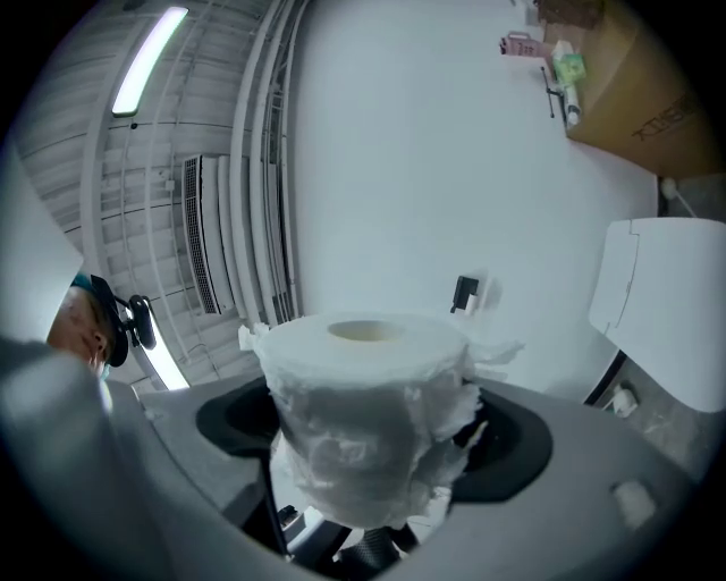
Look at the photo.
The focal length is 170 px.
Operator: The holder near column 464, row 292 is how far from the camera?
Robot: 0.84m
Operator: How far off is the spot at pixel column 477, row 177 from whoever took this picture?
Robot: 0.68m
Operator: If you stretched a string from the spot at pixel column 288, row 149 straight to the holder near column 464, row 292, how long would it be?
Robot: 2.06m
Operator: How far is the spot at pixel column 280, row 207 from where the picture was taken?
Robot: 1.53m
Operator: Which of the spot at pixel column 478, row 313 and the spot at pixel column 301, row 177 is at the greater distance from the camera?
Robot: The spot at pixel column 301, row 177
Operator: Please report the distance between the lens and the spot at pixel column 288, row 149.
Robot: 1.40m
